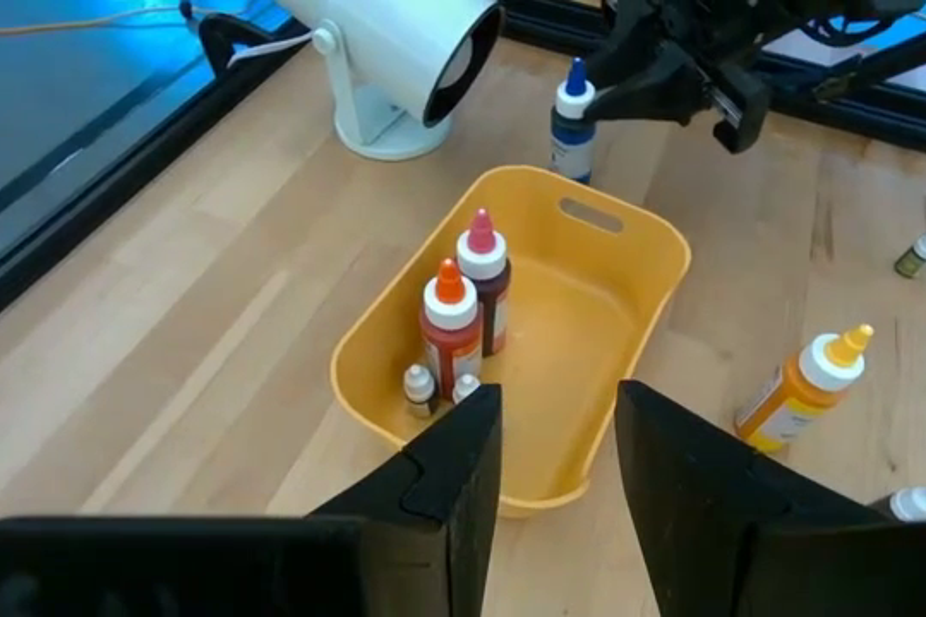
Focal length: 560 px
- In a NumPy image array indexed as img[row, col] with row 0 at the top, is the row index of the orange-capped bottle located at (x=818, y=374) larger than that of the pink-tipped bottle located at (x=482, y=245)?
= yes
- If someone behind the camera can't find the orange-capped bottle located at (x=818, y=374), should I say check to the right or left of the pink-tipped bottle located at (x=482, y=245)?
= right
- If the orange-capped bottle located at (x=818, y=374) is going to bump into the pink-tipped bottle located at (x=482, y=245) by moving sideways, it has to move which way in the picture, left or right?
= left
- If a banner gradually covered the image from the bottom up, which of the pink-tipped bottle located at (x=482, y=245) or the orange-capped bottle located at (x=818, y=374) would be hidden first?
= the orange-capped bottle
